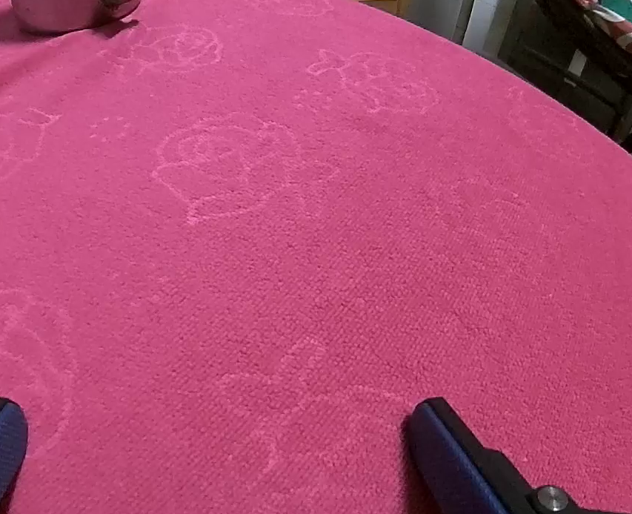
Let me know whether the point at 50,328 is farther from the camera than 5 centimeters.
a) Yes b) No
a
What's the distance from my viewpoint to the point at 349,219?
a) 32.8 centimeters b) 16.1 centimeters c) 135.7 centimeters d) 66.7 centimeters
b
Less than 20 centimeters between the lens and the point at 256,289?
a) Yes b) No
a
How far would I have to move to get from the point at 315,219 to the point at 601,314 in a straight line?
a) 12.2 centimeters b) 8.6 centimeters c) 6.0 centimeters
a
